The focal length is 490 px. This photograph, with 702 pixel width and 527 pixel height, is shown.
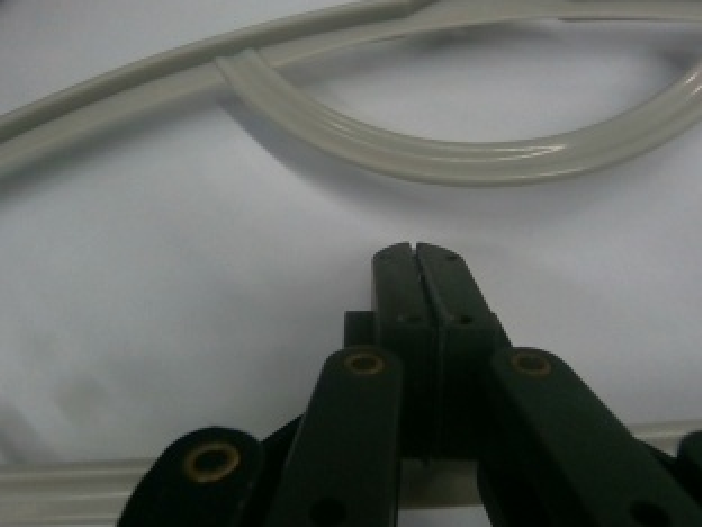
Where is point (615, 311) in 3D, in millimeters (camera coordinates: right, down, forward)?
(58, 11, 105)

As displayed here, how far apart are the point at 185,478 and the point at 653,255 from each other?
10.4 cm

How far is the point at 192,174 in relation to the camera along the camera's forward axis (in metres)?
0.12

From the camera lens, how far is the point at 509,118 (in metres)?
0.12

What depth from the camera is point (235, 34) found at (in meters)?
0.10

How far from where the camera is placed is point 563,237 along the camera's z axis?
10.9 centimetres

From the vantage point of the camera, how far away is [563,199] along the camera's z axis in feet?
0.36

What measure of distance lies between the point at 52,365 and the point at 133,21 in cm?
8.7

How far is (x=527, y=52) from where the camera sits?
11.7 centimetres

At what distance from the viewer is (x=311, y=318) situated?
11.0cm

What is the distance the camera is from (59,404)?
11.2cm

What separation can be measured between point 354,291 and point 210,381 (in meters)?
0.04

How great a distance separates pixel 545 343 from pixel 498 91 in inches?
2.37

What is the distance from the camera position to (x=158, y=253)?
0.380ft

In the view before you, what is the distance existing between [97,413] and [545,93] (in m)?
0.13

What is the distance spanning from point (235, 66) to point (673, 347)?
11.0 centimetres

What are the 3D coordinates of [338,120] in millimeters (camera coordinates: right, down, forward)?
(-2, -29, 101)

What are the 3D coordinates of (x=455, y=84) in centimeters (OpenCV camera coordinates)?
(2.5, -4.3, 11.7)
